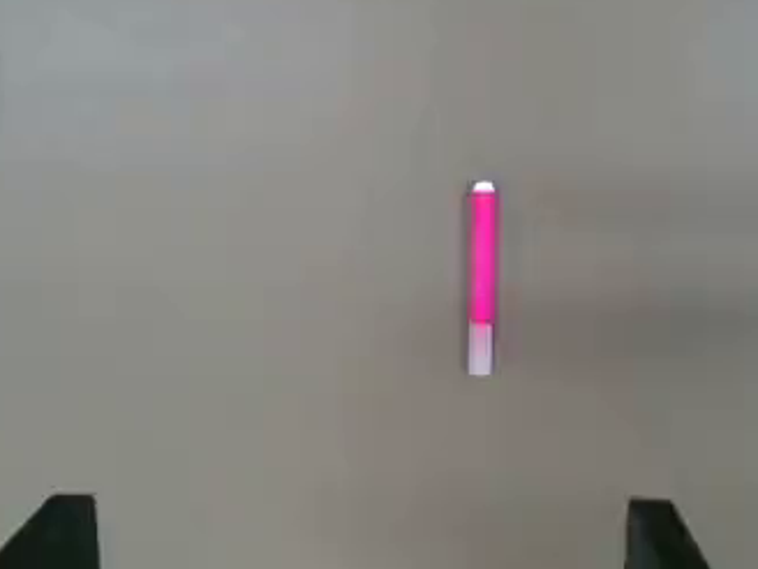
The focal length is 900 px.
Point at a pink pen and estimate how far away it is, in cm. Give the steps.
Pixel: (484, 281)
Opposite edges: (482, 181), (482, 375)
Apparent span = 375 - 181 = 194 px
True span ≈ 13.4 cm
Distance from the camera = focal length * true span / apparent span = 900 * 13.4 / 194 = 62.2 cm
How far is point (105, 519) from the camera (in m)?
0.64
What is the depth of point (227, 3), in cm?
59.1
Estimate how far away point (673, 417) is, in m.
0.63
